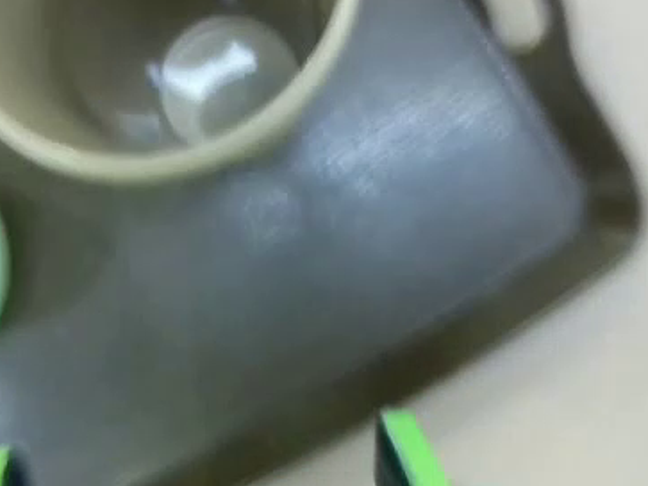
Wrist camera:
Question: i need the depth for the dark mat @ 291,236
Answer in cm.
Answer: roughly 28.3 cm

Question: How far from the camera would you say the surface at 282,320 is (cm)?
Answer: roughly 28.6 cm

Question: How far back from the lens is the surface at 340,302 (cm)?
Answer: roughly 28.6 cm

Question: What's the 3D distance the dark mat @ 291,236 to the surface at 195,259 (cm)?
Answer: roughly 4.4 cm

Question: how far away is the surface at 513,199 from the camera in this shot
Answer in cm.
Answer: roughly 28.3 cm

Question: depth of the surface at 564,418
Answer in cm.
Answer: roughly 29.8 cm

